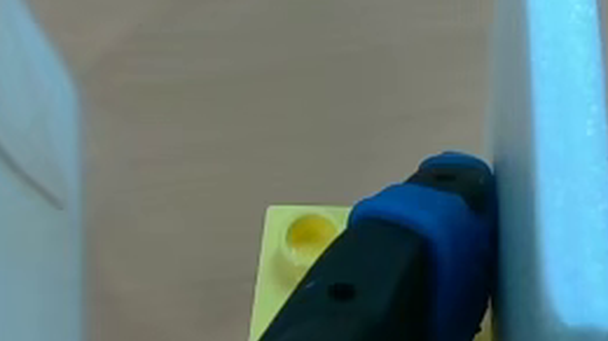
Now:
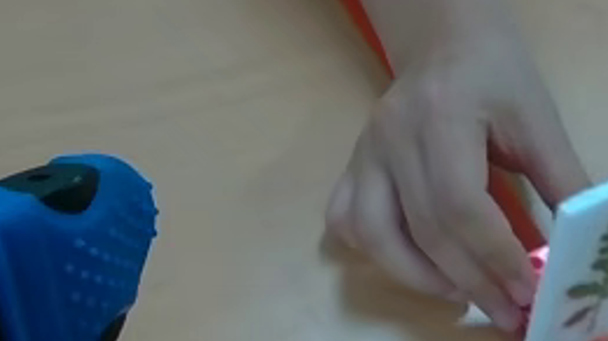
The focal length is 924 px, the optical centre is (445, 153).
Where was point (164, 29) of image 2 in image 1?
out of view
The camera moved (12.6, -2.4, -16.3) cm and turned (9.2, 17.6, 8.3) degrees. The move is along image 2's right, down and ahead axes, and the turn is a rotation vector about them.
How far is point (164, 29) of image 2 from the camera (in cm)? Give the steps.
Match in image 1: out of view, so can't triangulate
Depth by eye ≈ 47.0 cm
